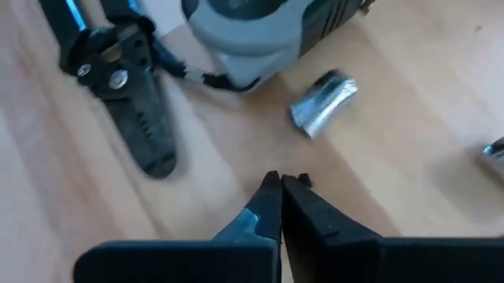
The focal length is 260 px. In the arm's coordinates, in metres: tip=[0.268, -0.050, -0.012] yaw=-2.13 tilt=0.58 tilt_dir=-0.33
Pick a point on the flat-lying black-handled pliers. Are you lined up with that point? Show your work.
Flat-lying black-handled pliers: pixel (126, 93)
Going straight down, the gripper lands at: (281, 185)
Error right in the image ~ -0.069 m
Error up in the image ~ 0.041 m
Image right, in the arm's axes = (cos(yaw), sin(yaw)) = (cos(-2.13), sin(-2.13)) = (-0.531, -0.848)
Image up, in the arm's axes = (-sin(yaw), cos(yaw)) = (0.848, -0.531)
Move = error right * image right + error up * image up = -0.069 * (-0.531, -0.848) + 0.041 * (0.848, -0.531) = (0.071, 0.037) m
New position = tip + move = (0.268, -0.050) + (0.071, 0.037) = (0.339, -0.013) m
Distance to move = sqrt(0.071**2 + 0.037**2) = 0.080 m
Lined up (within 0.02 m)? 0.080 >= 0.02, so no
